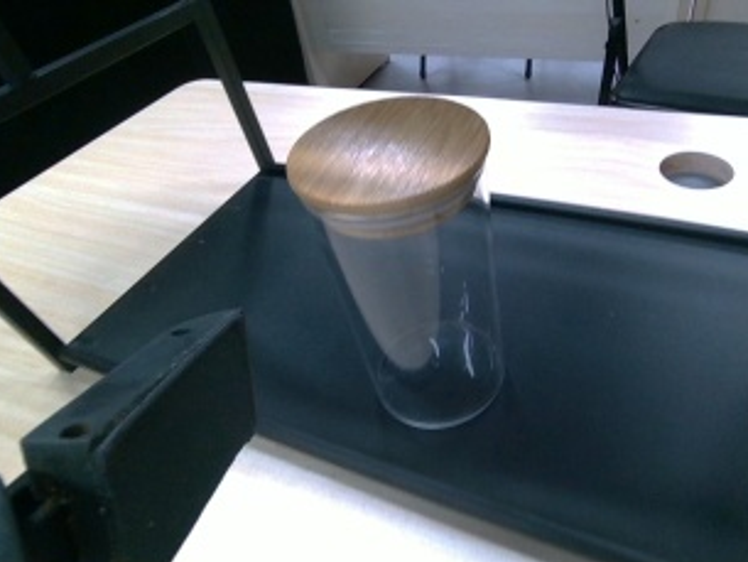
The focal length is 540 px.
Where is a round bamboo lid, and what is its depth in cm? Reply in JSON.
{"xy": [386, 160], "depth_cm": 16.7}
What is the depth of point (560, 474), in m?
0.22
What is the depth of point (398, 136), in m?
0.18
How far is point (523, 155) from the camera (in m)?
0.42
